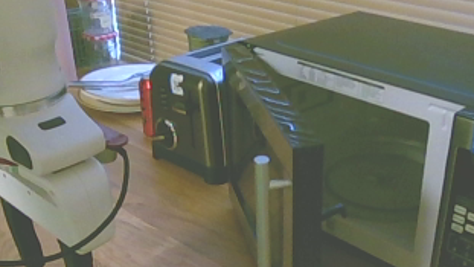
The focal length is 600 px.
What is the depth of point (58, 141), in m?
0.48
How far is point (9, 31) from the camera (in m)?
0.45
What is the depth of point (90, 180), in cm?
49.5
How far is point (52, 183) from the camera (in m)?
0.48
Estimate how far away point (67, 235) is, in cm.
51.2
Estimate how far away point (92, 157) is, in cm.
49.8
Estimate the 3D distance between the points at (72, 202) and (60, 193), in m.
0.01
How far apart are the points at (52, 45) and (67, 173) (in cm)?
10.5
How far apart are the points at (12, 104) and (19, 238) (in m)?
0.19
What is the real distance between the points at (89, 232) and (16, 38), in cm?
16.2
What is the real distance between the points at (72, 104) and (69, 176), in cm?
7.0
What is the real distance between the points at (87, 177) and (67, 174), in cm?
1.6
